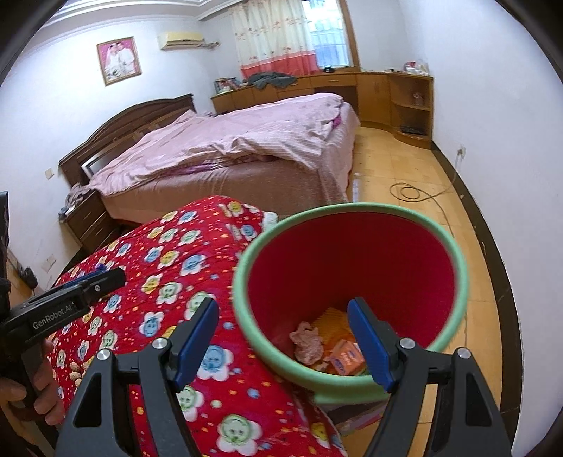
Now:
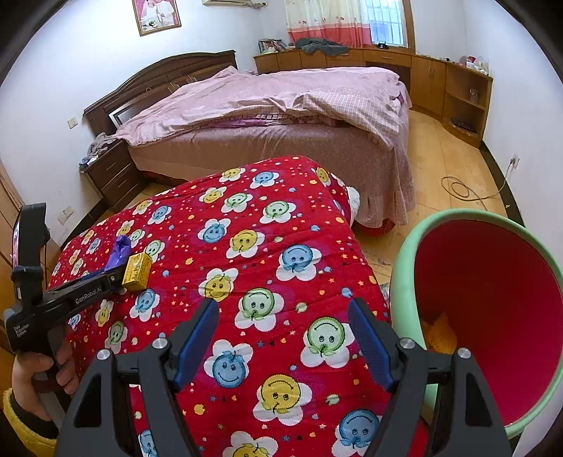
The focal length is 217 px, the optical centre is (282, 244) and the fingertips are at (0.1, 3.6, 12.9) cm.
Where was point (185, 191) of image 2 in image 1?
[139, 231]
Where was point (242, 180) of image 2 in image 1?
[174, 220]
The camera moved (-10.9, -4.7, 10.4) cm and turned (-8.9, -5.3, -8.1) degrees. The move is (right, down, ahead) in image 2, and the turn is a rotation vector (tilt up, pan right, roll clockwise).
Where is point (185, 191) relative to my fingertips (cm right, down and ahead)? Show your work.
In image 1: (139, 231)
Lens distortion: too large to triangulate
Depth ≈ 30.4 cm
Right of the camera ≈ -15.0 cm
Down from the camera ≈ -8.2 cm
From the fingertips = (right, down, depth) - fingertips = (-15.0, -8.2, 30.4) - (0.1, 3.6, 12.9) = (-15.1, -11.8, 17.5) cm
Between the fingers? no
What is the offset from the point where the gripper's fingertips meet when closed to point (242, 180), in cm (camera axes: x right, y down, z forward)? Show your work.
In image 1: (174, 220)
Lens distortion: too large to triangulate
Depth ≈ 29.1 cm
Right of the camera ≈ -5.5 cm
Down from the camera ≈ -9.0 cm
From the fingertips = (right, down, depth) - fingertips = (-5.5, -9.0, 29.1) - (0.1, 3.6, 12.9) = (-5.6, -12.6, 16.2) cm
Between the fingers? no
